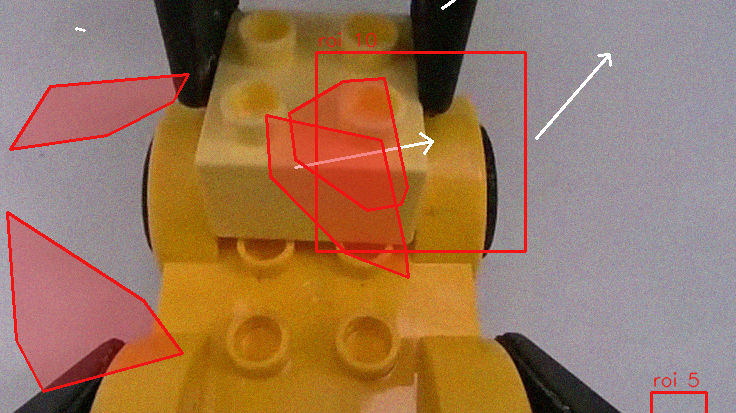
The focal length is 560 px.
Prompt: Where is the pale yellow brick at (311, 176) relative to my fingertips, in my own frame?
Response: left by 0.0 in, up by 1.5 in and back by 0.0 in

